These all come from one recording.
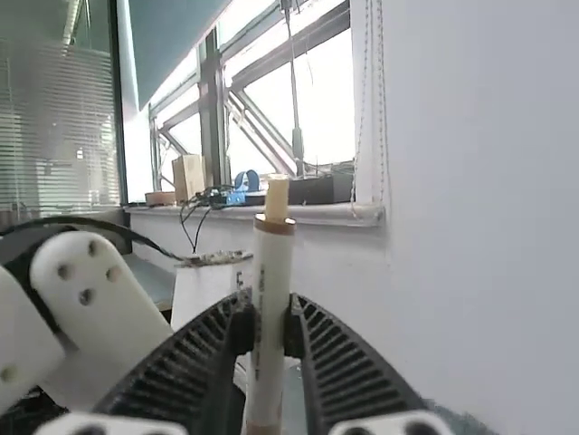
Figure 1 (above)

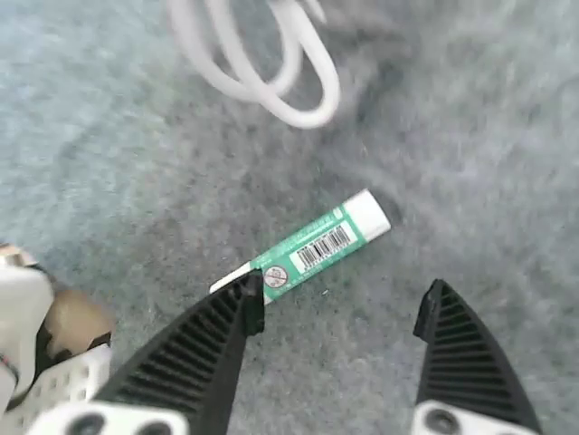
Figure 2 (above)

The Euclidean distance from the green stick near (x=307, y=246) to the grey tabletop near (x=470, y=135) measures 9 cm.
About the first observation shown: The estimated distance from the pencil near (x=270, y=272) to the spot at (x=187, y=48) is 189 cm.
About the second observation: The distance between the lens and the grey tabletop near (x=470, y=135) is 18 cm.
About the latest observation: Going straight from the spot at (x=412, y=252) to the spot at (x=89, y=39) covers 20 cm.
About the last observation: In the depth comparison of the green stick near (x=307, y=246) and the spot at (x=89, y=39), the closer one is the green stick near (x=307, y=246).
